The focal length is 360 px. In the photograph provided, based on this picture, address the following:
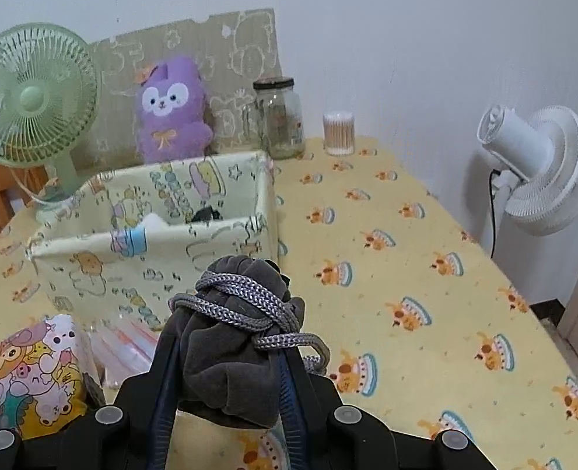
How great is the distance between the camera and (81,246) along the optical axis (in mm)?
229

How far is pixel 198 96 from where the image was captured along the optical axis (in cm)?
60.2

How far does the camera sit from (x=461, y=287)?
30.8 centimetres

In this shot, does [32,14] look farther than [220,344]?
Yes

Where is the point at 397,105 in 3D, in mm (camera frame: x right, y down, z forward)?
(242, -277, 720)

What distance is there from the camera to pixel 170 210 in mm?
379

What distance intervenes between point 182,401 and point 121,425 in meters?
0.04

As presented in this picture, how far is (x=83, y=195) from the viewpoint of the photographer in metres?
0.33

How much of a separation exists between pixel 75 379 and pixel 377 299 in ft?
0.82

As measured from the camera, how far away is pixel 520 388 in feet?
0.68

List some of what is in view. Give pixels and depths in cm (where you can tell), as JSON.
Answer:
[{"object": "tissue pack", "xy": [34, 379], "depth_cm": 10.0}, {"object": "fabric box", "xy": [113, 259], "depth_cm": 23.9}, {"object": "yellow tablecloth", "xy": [434, 323], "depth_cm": 27.3}, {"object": "white fan", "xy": [532, 172]}, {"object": "dark grey drawstring pouch", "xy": [235, 353], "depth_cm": 10.7}, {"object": "clear plastic bag", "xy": [128, 346]}]

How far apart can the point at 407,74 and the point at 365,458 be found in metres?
0.78

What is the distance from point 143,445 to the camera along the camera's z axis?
6.3 cm

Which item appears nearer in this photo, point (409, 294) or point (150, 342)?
point (150, 342)

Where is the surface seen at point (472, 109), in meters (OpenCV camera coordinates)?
(0.444, -0.294, 0.736)

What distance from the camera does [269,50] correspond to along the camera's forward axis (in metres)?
0.64

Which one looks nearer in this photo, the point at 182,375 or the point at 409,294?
the point at 182,375

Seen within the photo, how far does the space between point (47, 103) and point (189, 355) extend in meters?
0.46
